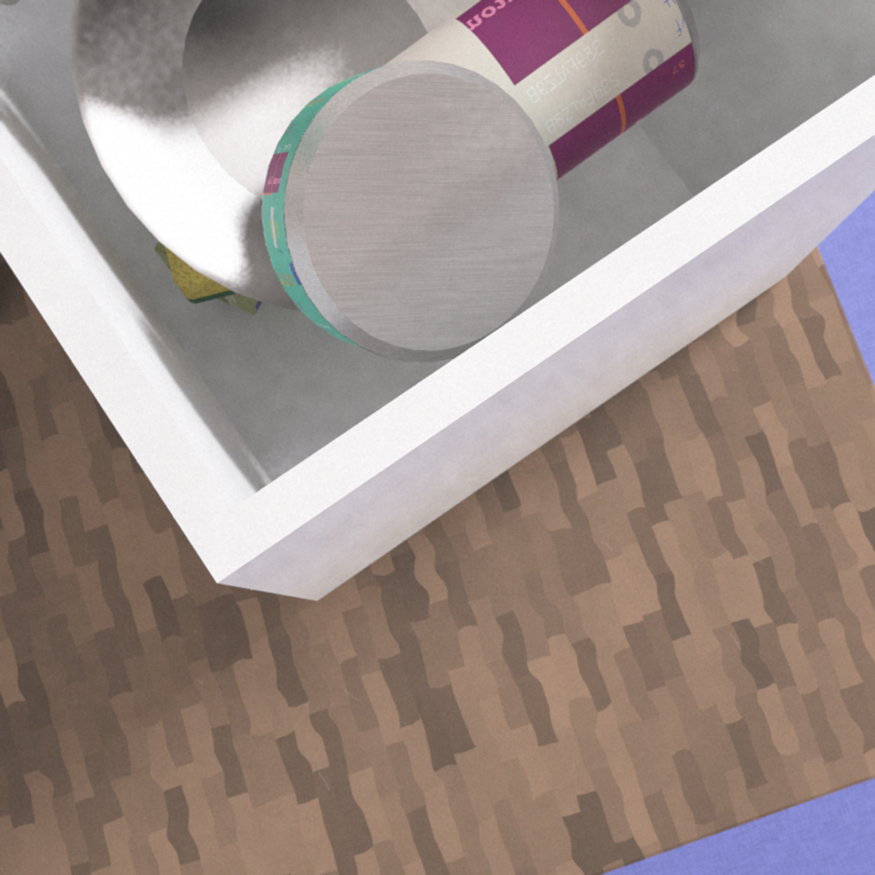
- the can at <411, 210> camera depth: 29.8 centimetres.
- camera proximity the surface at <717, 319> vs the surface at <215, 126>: The surface at <215, 126>.
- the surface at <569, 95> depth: 34.0 centimetres.
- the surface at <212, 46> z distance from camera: 38.4 centimetres.
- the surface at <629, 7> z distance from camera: 33.4 centimetres.
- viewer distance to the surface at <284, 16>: 39.2 centimetres.
